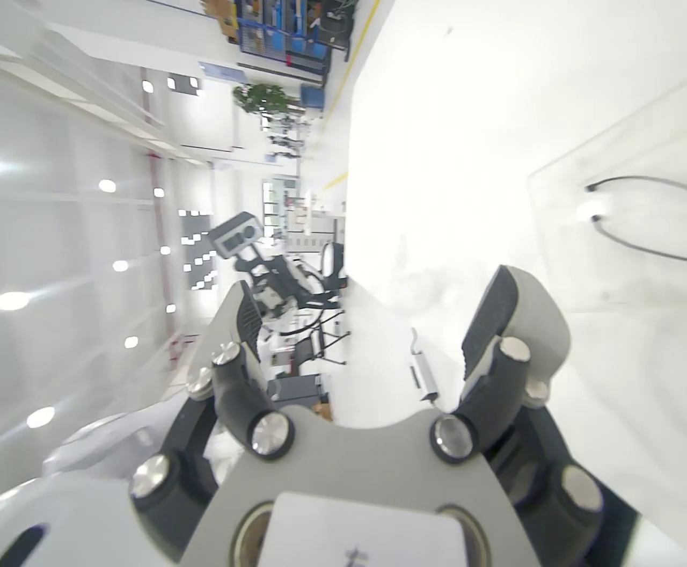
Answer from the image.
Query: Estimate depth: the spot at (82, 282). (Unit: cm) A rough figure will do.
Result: 461
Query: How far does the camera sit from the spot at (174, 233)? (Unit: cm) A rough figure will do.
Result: 645
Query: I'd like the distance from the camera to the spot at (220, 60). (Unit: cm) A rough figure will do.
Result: 380
